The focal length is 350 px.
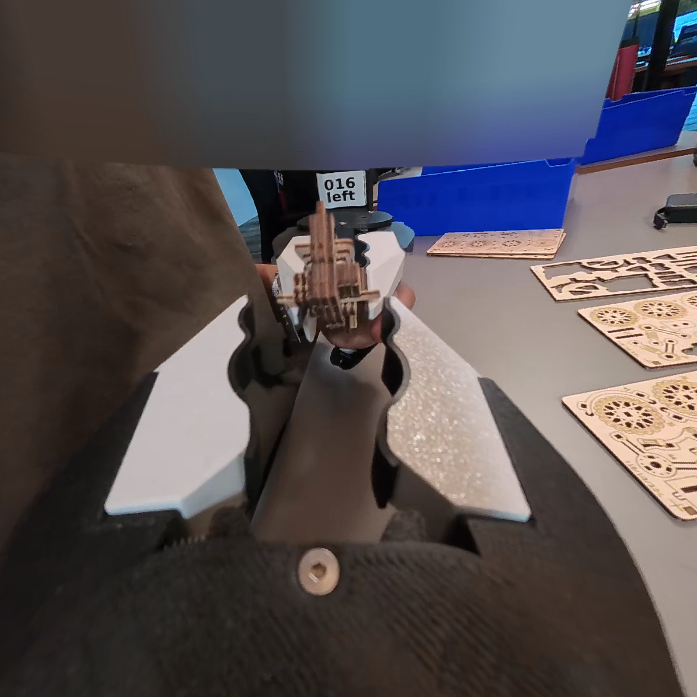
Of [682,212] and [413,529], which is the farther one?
[682,212]

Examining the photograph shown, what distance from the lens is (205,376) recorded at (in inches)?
3.46

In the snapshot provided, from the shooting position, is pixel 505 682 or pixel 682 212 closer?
pixel 505 682

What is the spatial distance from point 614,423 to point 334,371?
21.1 centimetres

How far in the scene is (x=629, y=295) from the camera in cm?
36.2

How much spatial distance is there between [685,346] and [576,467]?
0.153m

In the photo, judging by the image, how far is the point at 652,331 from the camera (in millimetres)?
309

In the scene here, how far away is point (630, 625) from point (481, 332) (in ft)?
1.036

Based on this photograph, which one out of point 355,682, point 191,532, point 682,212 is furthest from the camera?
point 682,212

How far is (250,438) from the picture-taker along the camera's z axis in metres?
0.075

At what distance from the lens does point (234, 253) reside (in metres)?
0.280

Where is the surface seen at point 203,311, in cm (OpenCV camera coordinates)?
(-10.4, -2.7, 24.2)

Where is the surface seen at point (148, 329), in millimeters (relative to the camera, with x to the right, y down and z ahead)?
(-122, -12, 203)

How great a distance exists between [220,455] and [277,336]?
10.09 inches

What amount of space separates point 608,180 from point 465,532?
84.7 centimetres

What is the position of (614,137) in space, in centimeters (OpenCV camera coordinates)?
(54.9, -44.5, 75.9)

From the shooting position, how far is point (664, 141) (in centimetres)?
77.2

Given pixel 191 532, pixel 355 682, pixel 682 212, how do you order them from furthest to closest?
1. pixel 682 212
2. pixel 191 532
3. pixel 355 682

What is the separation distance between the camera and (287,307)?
164 mm

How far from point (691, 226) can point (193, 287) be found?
1.904 ft

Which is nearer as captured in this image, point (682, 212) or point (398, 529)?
point (398, 529)

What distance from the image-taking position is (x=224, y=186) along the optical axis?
3.898m

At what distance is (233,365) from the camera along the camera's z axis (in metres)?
0.093
